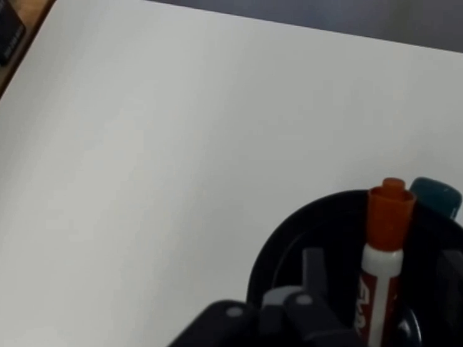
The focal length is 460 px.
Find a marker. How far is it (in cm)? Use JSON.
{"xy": [391, 200], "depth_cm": 17.3}
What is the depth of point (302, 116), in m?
0.320
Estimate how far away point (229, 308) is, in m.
0.118
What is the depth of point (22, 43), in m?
0.340
